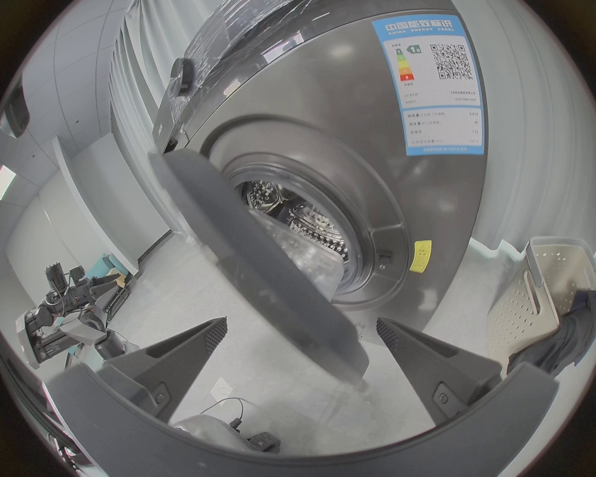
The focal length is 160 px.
Q1. Measure how far the point at <325, 128> and the point at <362, 299> are from each other.
a. 21 cm
b. 31 cm
A1. b

Q2. What's the z-distance of the point at <396, 111> from the camera?
a. 4 cm
b. 9 cm
A2. b

Q3. Do you think the point at <311, 165> or the point at <183, 278> is closer to the camera?
a. the point at <183, 278>
b. the point at <311, 165>
A3. b

Q4. Could you estimate how far the point at <323, 105> is from the camera?
a. 18 cm
b. 7 cm
c. 29 cm
d. 12 cm
A4. d

Q5. Between the point at <323, 105> and the point at <396, 111>, what's the distance?
a. 4 cm
b. 15 cm
c. 9 cm
d. 6 cm
A5. d

Q6. Tell me how far into the scene the point at <230, 101> sits, measured from the camera.
a. 15 cm
b. 8 cm
A6. a

Q7. What's the straight distance from the point at <183, 278> over to the point at <311, 165>?
a. 169 cm
b. 78 cm
c. 367 cm
d. 798 cm
A7. a

Q8. The point at <362, 299> is further than the point at <325, 128> by how much?
a. 18 cm
b. 11 cm
A8. a

